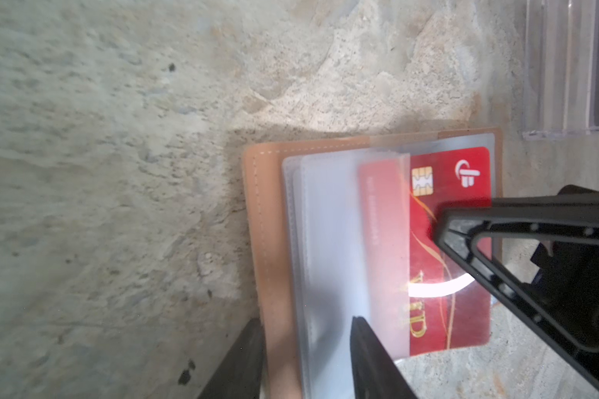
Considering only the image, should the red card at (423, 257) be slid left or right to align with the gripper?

left

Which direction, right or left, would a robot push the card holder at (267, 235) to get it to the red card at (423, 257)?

right

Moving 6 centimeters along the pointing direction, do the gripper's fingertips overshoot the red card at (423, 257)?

yes

